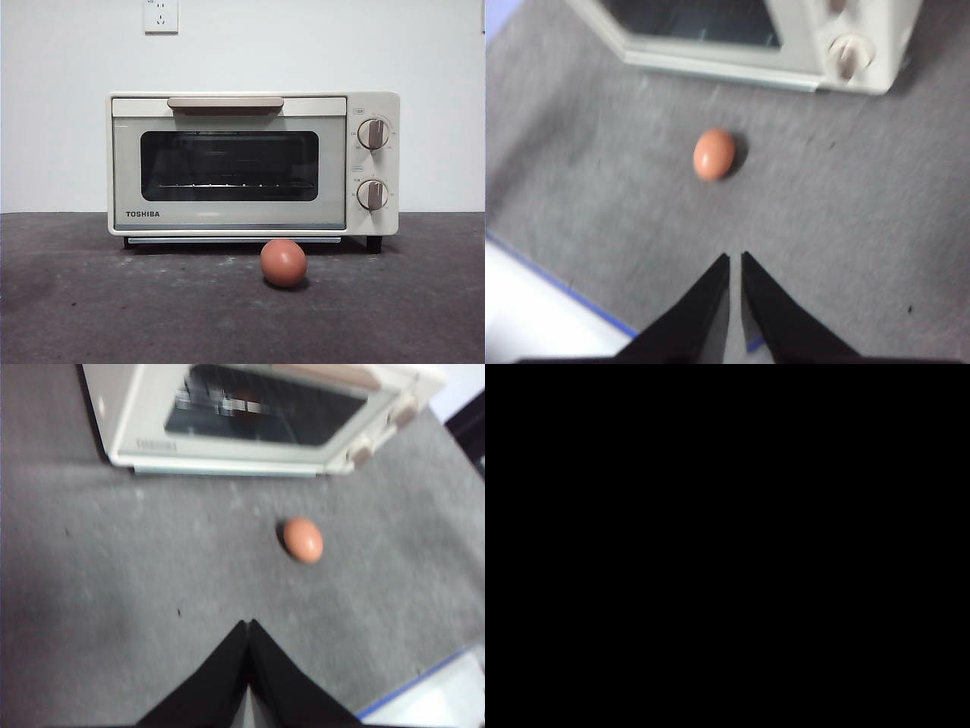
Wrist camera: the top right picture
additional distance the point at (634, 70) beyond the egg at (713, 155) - 15.4 cm
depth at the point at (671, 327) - 7.5 cm
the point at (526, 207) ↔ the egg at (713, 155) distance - 29.4 cm
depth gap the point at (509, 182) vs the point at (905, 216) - 20.7 cm
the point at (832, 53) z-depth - 30.3 cm
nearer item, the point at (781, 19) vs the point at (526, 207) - the point at (781, 19)
